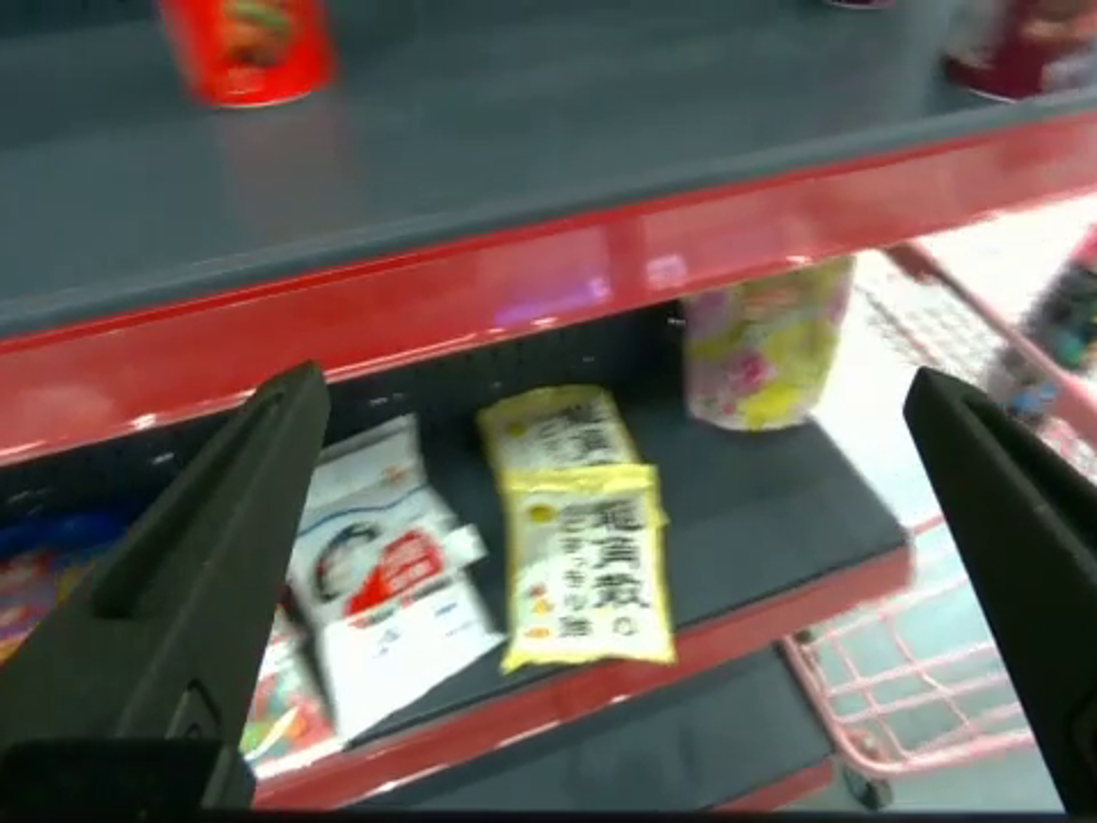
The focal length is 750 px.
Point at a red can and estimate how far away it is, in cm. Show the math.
Pixel: (254, 53)
Opposite edges: (177, 53), (330, 53)
Span in the image = 330 − 177 = 153 px
True span ≈ 7.3 cm
Distance = focal length × true span / span in the image = 750 × 7.3 / 153 = 35.8 cm
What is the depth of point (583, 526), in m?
0.66
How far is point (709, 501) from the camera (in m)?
0.71
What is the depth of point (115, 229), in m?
0.29
